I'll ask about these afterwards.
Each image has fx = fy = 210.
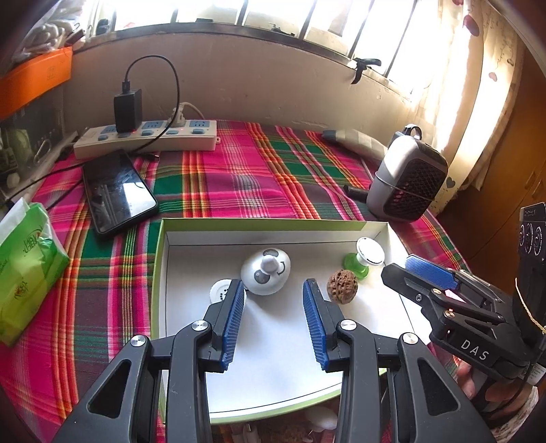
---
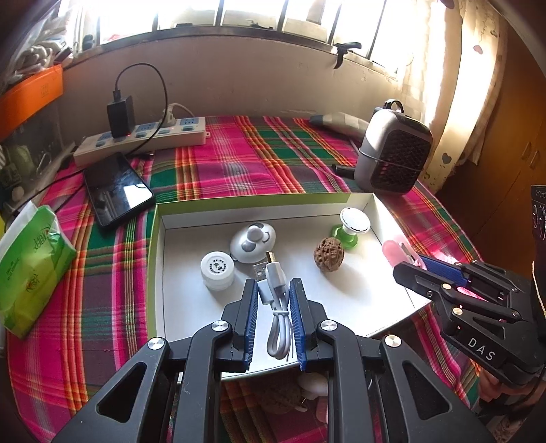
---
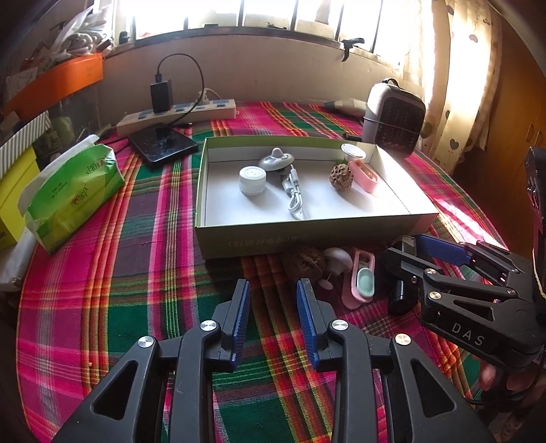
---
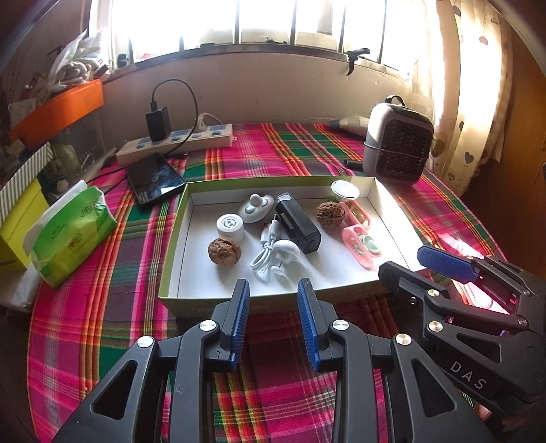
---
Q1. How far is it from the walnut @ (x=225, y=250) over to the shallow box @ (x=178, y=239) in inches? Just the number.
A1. 2.0

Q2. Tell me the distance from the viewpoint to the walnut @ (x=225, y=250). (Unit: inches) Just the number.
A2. 6.9

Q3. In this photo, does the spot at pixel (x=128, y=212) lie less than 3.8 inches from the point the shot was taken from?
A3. No

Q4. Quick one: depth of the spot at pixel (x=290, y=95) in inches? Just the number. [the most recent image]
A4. 18.6

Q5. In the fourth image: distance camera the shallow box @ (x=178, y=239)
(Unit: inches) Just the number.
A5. 7.2

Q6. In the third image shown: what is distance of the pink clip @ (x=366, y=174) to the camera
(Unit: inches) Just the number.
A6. 9.6

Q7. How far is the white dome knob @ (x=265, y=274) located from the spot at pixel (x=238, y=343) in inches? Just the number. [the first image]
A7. 2.3

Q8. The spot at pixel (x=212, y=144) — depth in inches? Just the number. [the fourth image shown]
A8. 14.4

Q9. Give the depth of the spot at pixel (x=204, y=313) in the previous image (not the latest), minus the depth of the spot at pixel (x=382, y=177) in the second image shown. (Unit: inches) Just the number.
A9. -5.4

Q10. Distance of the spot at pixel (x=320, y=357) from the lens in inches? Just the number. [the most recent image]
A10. 2.6

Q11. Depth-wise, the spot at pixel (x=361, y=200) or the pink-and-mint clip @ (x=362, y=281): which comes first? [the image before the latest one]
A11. pink-and-mint clip @ (x=362, y=281)

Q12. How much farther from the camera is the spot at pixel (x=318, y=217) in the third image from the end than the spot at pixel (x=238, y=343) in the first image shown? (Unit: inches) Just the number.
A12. 3.9

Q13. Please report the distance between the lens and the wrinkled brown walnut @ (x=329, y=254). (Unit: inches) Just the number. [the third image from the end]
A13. 7.0

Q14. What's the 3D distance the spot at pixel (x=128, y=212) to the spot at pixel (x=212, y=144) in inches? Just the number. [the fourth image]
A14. 8.1

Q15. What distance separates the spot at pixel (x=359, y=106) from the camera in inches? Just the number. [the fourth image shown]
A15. 20.1

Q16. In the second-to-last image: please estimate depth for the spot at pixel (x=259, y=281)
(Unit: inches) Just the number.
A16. 5.9

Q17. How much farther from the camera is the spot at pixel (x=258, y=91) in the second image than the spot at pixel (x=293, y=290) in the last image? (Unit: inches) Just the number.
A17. 9.4

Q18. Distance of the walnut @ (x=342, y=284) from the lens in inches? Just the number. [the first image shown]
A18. 6.6

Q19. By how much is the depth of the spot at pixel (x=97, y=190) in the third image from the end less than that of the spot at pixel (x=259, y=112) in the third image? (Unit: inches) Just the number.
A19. 8.4

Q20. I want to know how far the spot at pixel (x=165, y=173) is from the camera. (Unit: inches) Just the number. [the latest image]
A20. 11.5

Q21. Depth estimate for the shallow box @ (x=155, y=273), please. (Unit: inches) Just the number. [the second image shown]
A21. 5.5

